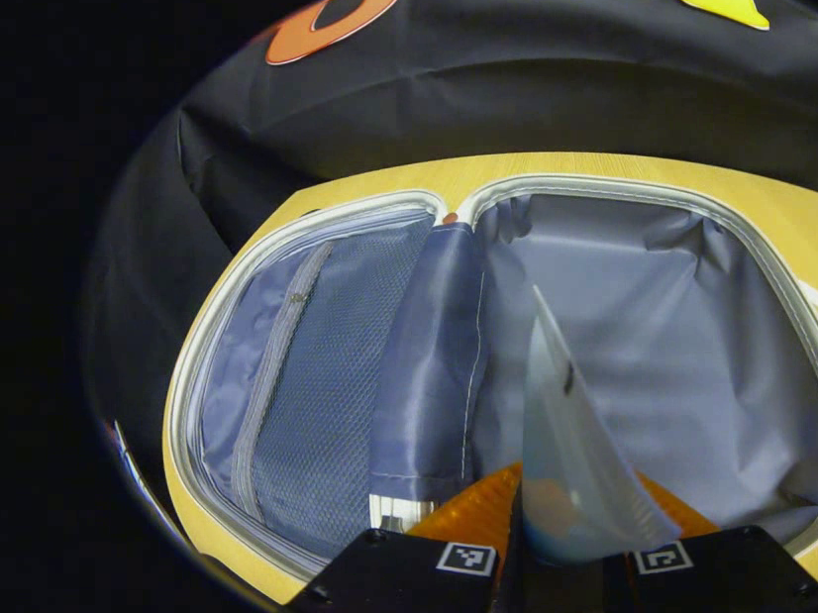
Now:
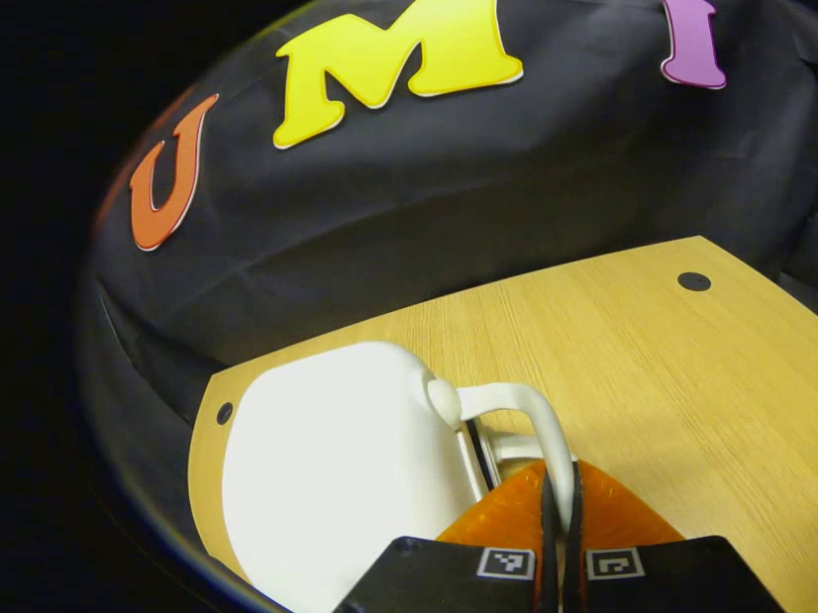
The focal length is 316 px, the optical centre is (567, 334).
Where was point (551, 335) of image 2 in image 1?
[751, 221]
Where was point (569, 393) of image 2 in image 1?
hidden
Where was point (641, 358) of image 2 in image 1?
out of view
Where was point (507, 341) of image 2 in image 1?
hidden
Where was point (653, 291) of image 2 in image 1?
out of view
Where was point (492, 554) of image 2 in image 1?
on the gripper
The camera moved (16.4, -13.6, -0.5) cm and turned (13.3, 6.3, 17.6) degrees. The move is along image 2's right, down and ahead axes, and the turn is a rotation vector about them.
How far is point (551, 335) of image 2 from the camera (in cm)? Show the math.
Same point in image 1: (751, 221)
Lens distortion: too large to triangulate
Depth: about 38.3 cm
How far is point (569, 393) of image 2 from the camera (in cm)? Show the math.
Same point in image 1: hidden, so can't triangulate
Depth: about 31.9 cm
